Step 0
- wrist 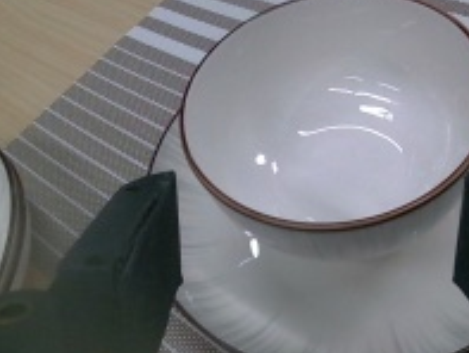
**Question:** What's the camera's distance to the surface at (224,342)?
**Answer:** 18.9 centimeters

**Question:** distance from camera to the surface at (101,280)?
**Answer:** 7.1 centimeters

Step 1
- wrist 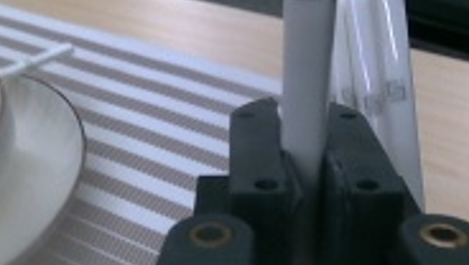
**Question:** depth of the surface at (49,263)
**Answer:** 31.6 centimeters

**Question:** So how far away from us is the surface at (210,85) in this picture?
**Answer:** 41.2 centimeters

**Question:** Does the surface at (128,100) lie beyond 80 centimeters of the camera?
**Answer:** no

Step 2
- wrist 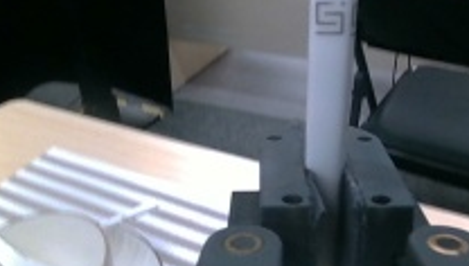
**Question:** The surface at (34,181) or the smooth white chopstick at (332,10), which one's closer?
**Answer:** the smooth white chopstick at (332,10)

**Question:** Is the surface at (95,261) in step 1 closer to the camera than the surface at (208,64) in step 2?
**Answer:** yes

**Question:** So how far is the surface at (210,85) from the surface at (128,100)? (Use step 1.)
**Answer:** 6.1 centimeters

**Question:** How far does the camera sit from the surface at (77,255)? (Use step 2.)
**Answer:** 39.7 centimeters

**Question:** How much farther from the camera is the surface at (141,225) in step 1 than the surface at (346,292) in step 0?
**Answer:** 11.6 centimeters

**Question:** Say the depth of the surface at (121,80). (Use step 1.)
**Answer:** 42.2 centimeters

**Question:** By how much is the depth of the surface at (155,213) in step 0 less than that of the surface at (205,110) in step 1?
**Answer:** 30.6 centimeters

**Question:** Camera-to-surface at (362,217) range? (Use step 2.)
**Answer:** 7.5 centimeters

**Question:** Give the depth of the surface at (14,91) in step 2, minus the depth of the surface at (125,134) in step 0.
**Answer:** 143.7 centimeters

